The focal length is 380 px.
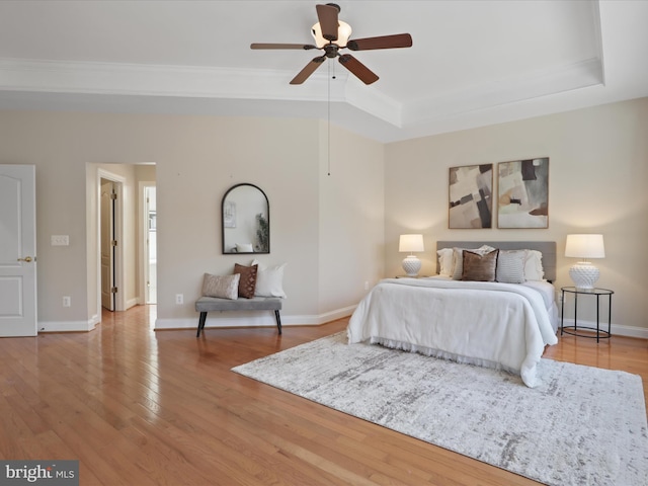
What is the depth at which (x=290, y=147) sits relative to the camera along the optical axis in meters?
4.90

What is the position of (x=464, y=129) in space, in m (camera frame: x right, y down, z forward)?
(2.02, -1.64, 5.43)

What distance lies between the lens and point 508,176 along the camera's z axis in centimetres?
509

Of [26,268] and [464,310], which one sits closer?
[464,310]

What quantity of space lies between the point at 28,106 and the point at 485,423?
561 cm

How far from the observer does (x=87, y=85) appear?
158 inches

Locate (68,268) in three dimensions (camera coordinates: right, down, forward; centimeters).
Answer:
(-313, 32, 461)

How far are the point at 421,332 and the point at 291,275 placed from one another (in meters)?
1.97

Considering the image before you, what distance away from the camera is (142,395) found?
107 inches

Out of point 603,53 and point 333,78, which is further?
point 333,78

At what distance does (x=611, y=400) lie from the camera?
2.59 metres

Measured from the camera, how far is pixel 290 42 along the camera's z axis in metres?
3.62

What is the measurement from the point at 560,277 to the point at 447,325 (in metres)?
2.30

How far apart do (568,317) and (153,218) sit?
6.56m

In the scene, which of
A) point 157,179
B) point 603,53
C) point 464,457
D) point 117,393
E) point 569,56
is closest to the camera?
point 464,457

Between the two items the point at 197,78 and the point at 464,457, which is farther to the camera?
the point at 197,78

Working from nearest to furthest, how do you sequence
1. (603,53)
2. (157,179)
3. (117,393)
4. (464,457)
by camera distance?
(464,457) → (117,393) → (603,53) → (157,179)

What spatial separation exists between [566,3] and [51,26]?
4320 mm

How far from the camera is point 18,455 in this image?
1981mm

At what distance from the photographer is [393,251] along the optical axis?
6.21m

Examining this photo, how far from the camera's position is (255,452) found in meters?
2.04

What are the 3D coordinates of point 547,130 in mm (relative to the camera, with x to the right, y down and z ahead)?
(2859, -1446, 4824)

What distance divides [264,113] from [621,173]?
14.1 feet
